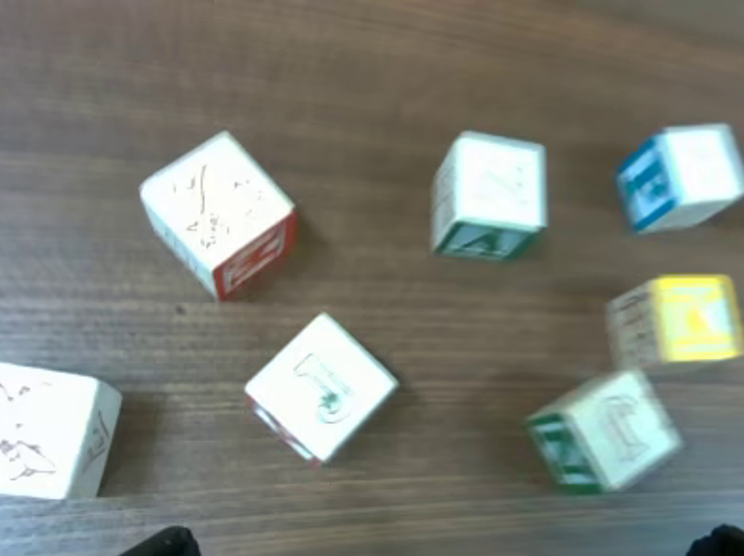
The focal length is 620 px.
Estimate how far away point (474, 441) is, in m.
0.209
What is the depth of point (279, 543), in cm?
18.3
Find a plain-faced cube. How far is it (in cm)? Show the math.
Pixel: (487, 191)
Edges: (486, 257), (494, 136)
Apparent span = √((494 - 486)² + (257 - 136)²) = 121 px
True span ≈ 4.0 cm
Distance = focal length × true span / apparent span = 620 × 4.0 / 121 = 20.5 cm
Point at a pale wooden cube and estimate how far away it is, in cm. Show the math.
Pixel: (604, 435)
Edges: (550, 466), (661, 404)
Apparent span = √((661 - 550)² + (466 - 404)²) = 127 px
True span ≈ 4.2 cm
Distance = focal length × true span / apparent span = 620 × 4.2 / 127 = 20.5 cm
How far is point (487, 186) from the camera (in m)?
0.199
